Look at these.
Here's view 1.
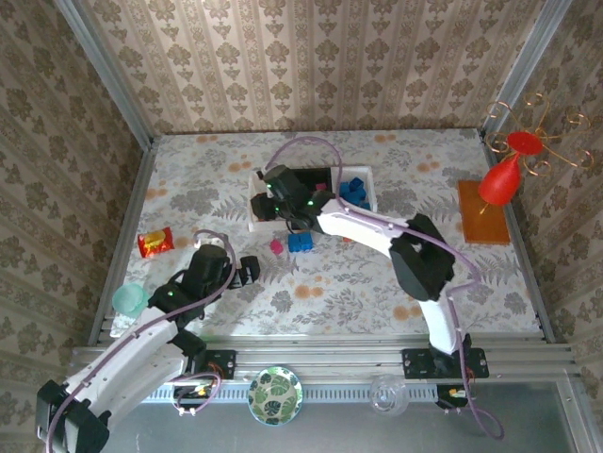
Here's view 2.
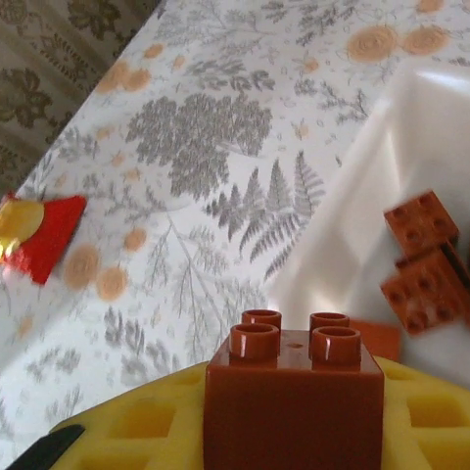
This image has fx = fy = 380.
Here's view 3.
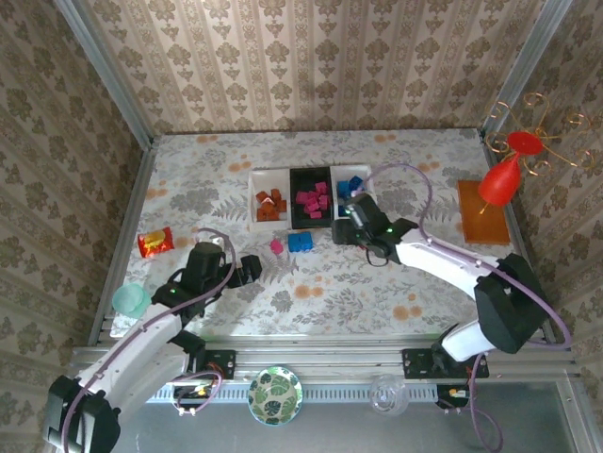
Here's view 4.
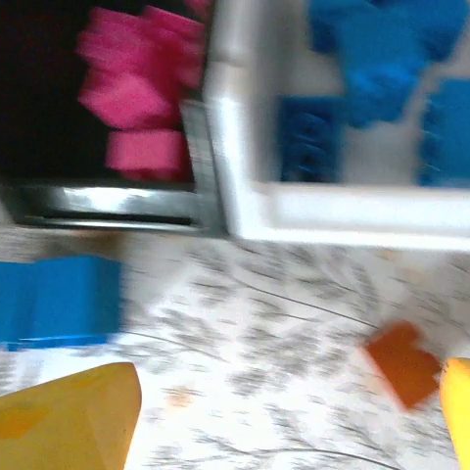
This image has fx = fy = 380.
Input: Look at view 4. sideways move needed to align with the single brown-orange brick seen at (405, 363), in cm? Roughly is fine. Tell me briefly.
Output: Roughly 6 cm to the right.
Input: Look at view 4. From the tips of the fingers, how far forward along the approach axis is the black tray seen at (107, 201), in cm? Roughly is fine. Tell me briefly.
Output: Approx. 10 cm.
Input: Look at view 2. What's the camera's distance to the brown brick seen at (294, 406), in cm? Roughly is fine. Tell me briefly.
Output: 6 cm or so.
